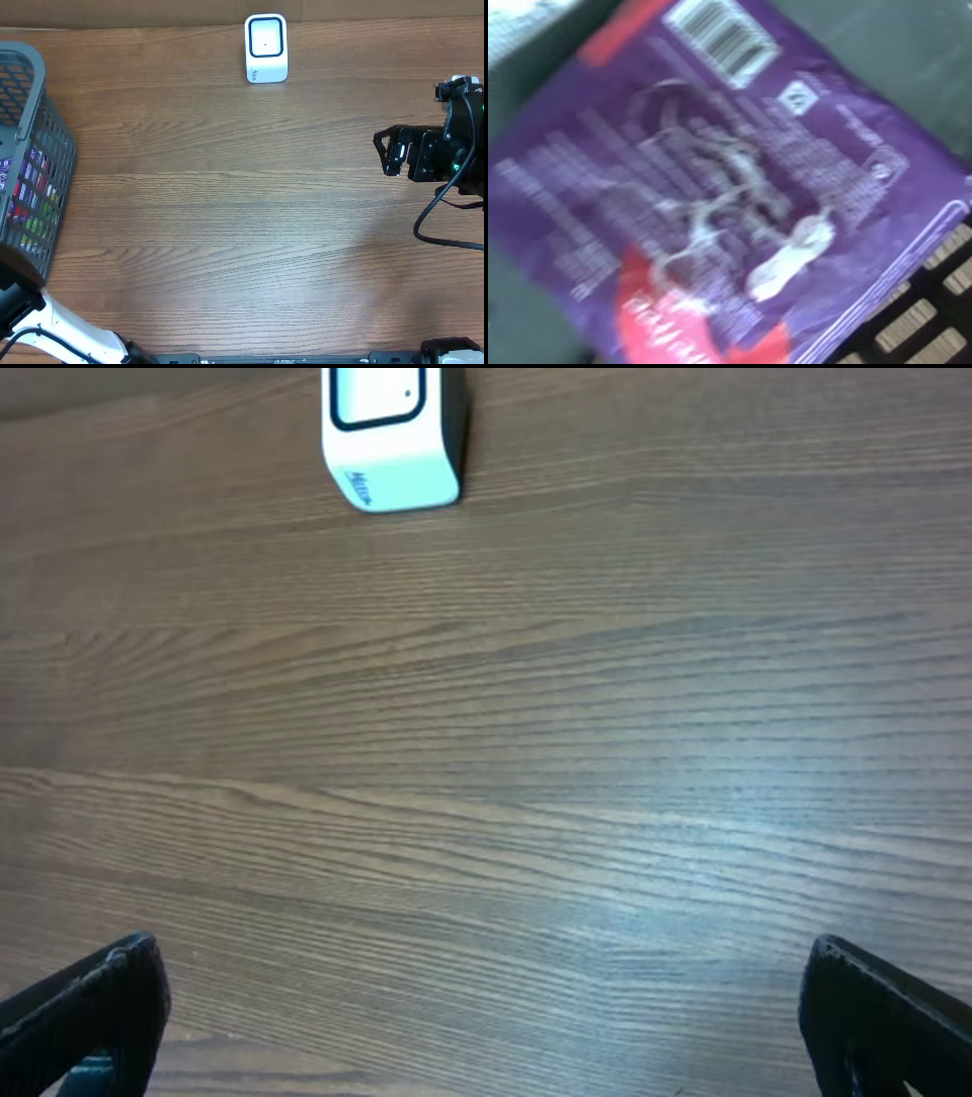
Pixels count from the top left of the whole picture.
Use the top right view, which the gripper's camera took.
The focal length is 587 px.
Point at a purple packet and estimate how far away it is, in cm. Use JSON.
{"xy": [717, 237], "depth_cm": 17.4}
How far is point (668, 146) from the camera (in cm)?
17.8
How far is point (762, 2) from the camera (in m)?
0.18
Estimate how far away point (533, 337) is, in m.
0.26
